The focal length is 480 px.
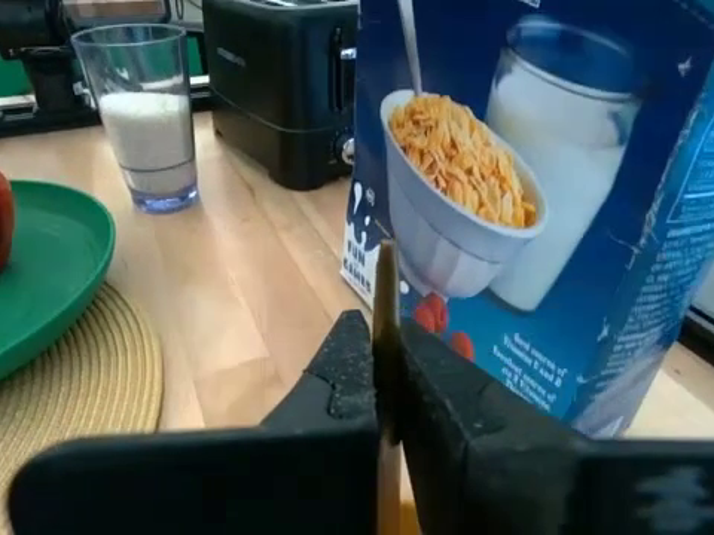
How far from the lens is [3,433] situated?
23.5 centimetres

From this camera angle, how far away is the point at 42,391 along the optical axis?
0.26 metres

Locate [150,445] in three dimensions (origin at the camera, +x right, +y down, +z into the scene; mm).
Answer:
(-15, 13, 36)

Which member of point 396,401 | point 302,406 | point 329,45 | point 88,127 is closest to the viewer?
point 302,406

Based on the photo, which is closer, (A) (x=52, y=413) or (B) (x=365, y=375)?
(B) (x=365, y=375)

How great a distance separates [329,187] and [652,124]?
367 mm

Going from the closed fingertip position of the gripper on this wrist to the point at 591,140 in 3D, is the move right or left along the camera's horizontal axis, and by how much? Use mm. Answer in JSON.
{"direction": "right", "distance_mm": 65}

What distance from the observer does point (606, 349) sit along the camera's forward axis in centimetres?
17.1

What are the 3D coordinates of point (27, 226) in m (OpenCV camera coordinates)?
(-0.260, -0.032, 0.373)

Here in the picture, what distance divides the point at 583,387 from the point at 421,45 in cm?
16.3

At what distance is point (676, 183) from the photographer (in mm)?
133

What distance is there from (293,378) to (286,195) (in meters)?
0.23

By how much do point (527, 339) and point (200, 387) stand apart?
6.96 inches

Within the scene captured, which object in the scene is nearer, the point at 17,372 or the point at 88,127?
the point at 17,372

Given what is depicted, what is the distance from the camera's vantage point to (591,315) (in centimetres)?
16.8

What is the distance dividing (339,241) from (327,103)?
13.4 cm

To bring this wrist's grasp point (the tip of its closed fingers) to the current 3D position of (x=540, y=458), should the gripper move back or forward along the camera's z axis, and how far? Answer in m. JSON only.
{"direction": "back", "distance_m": 0.066}

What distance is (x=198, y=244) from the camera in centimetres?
39.1

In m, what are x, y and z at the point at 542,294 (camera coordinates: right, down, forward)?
(0.070, 0.010, 0.185)

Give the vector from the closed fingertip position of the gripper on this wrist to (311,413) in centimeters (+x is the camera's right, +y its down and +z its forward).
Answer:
(-1.3, 0.1, -4.5)

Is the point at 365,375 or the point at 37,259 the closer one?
the point at 365,375

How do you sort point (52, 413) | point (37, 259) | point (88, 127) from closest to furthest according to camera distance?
point (52, 413)
point (37, 259)
point (88, 127)

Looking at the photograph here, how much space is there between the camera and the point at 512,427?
0.06 meters

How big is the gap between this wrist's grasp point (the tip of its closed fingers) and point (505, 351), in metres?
0.12

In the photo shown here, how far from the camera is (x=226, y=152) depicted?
55.1cm

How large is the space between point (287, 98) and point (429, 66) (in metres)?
0.24

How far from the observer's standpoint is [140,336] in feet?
0.97
